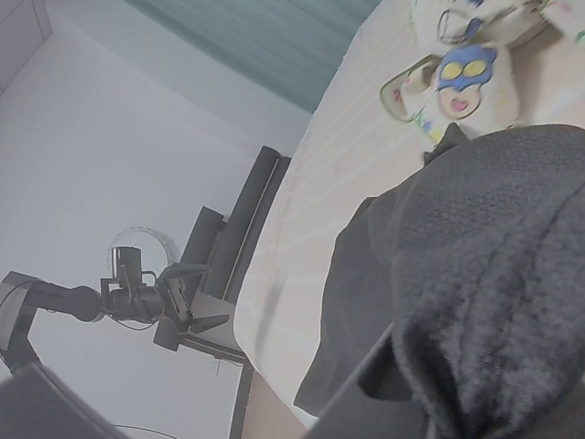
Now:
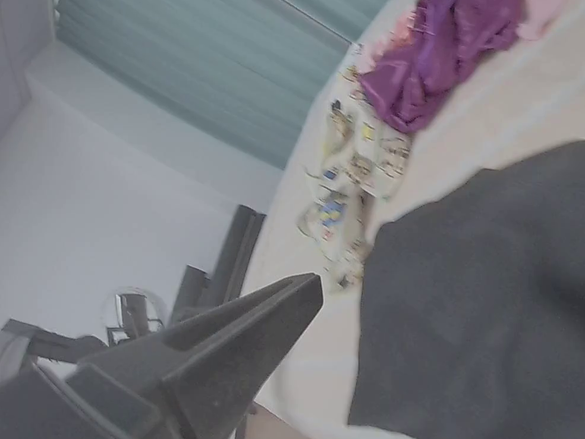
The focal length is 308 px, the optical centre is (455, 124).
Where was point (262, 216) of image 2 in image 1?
[288, 158]
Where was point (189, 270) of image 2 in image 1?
[204, 212]
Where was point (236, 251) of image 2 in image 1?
[257, 195]
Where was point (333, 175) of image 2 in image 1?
out of view
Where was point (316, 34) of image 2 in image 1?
out of view
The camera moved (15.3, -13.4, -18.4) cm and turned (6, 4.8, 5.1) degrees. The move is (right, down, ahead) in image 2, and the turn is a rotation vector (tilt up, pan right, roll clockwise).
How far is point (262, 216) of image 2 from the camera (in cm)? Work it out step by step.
Same point in image 1: (288, 158)
Lens distortion: too large to triangulate
Estimated depth ≈ 232.5 cm
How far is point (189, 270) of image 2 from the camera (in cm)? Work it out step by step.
Same point in image 1: (204, 212)
Lens distortion: too large to triangulate
Estimated depth ≈ 169.3 cm
